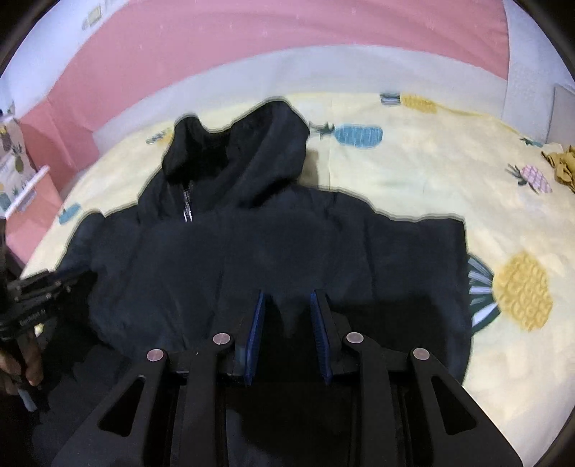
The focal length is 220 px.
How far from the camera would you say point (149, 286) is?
0.153 m

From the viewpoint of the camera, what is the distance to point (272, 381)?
105 mm

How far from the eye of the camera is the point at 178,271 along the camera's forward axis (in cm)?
15.9

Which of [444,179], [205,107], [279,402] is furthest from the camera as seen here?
[205,107]

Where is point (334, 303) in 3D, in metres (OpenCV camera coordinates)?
(0.029, 0.035, 0.130)

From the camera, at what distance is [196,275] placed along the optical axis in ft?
0.510

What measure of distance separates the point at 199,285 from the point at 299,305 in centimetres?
7.2

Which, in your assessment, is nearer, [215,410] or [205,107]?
[215,410]

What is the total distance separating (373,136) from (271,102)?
21.8 cm

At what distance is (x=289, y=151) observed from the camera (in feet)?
0.763

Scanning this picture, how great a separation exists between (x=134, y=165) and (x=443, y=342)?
28.42 inches

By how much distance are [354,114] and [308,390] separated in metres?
0.521

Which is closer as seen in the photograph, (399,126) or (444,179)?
(444,179)

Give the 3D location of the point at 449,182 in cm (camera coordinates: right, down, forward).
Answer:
(24.7, -9.5, 26.4)

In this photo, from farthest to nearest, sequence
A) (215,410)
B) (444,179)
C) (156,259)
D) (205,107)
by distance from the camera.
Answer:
(205,107) > (444,179) > (156,259) > (215,410)

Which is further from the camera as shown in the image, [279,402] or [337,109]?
[337,109]

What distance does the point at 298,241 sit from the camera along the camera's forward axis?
176mm

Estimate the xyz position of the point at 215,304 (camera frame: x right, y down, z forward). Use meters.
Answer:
(-0.047, 0.039, 0.139)

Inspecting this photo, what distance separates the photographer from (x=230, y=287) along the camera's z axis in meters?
0.147

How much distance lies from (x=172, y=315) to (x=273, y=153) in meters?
0.185

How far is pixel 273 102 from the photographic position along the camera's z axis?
250mm

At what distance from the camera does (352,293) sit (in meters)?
0.132

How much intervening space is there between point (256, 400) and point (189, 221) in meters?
0.177
